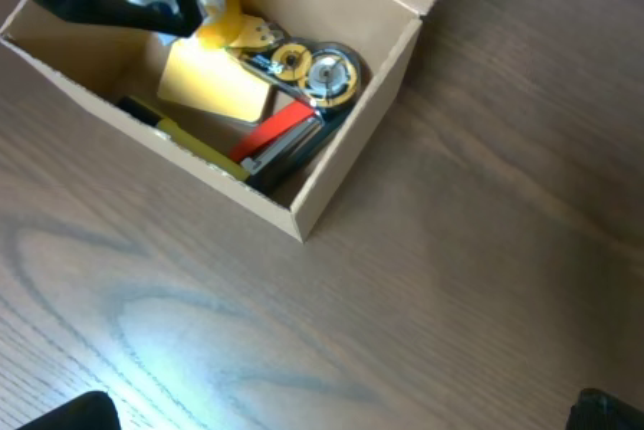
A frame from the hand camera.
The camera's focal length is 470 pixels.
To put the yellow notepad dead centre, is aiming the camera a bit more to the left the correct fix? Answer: yes
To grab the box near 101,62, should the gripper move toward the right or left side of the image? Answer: left
